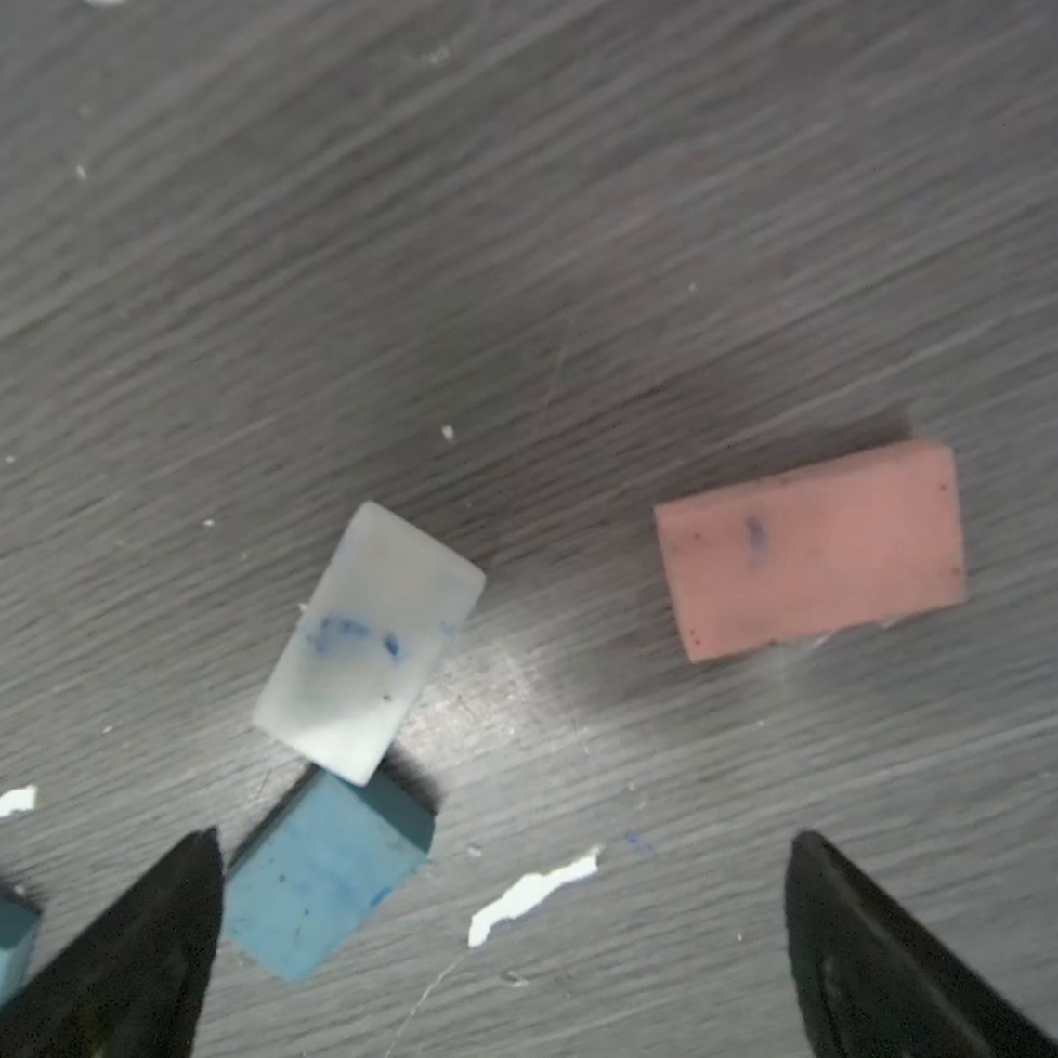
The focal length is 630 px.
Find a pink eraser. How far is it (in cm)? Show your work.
Pixel: (811, 553)
Opposite edges: (667, 583), (959, 516)
Size in pixels = √((959 - 667)² + (583 - 516)²) = 300 px
Real size ≈ 4.5 cm
Distance from the camera = focal length · real size / size in pixels = 630 · 4.5 / 300 = 9.4 cm
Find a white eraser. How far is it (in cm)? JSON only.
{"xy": [372, 638], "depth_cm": 11.0}
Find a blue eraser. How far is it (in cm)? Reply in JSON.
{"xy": [325, 875], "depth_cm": 12.2}
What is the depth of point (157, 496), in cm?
11.5
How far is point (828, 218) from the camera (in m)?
0.094
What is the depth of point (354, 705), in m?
0.113
